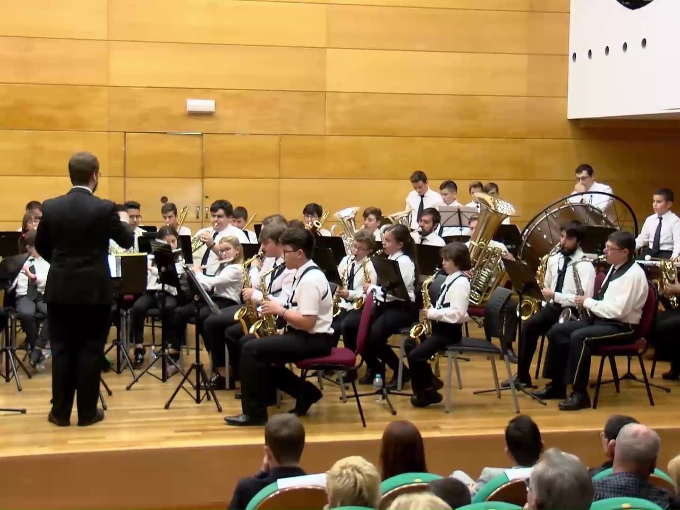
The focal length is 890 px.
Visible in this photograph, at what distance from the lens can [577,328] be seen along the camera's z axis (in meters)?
6.15

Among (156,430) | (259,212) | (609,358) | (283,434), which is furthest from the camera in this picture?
(259,212)

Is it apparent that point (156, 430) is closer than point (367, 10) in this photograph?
Yes

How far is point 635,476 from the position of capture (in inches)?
124

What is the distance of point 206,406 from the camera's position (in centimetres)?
598

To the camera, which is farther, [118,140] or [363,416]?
[118,140]

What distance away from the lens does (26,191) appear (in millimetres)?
9625

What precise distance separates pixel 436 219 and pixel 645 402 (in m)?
2.53

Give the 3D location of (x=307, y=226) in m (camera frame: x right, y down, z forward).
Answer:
(-0.29, -0.26, 8.07)

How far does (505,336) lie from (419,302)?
0.98 meters

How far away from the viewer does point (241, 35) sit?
395 inches

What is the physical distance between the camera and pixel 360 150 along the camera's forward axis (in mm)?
10491

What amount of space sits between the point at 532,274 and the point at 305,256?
69.4 inches

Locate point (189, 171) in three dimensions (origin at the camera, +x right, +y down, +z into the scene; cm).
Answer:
(-171, -94, 1002)

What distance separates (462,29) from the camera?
1064 centimetres

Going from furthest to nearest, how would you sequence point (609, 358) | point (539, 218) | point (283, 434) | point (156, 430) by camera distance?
point (539, 218) > point (609, 358) > point (156, 430) > point (283, 434)

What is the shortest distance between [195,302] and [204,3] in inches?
188

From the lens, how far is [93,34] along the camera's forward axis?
9647 mm

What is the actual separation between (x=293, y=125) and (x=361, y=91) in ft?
2.92

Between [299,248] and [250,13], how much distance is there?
5.44 m

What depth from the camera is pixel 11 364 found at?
22.2ft

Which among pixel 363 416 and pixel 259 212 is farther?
pixel 259 212

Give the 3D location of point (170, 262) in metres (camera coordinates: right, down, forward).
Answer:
(-1.13, 0.05, 5.89)
